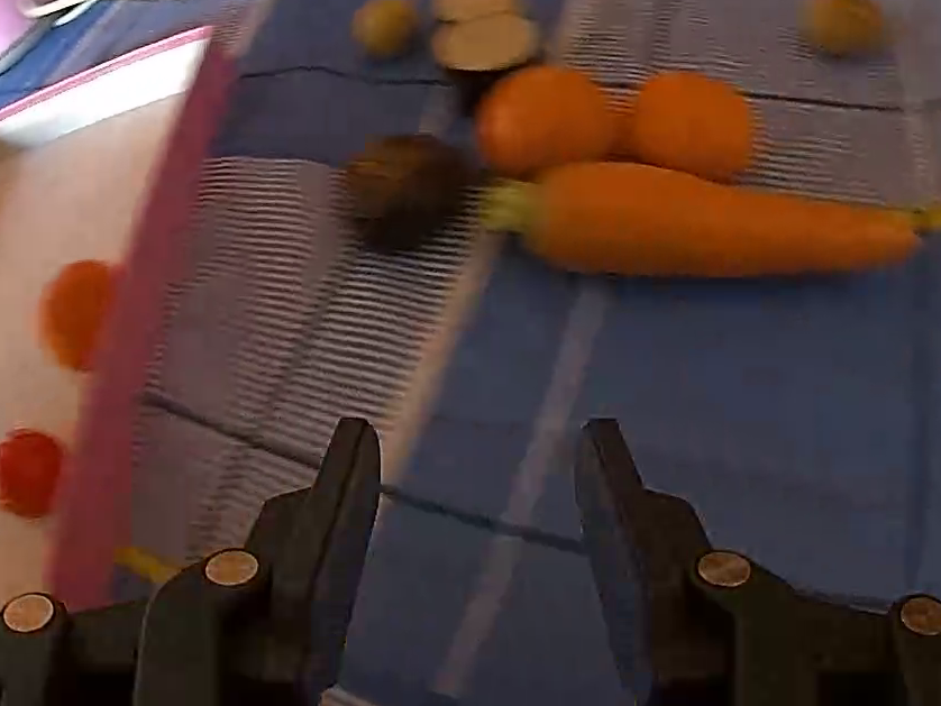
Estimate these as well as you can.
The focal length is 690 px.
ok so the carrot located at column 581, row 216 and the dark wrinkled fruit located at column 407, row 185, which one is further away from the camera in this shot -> the dark wrinkled fruit
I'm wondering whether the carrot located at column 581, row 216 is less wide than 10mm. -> no
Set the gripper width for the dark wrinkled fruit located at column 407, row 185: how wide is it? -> about 39mm
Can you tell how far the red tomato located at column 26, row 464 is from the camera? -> about 171mm
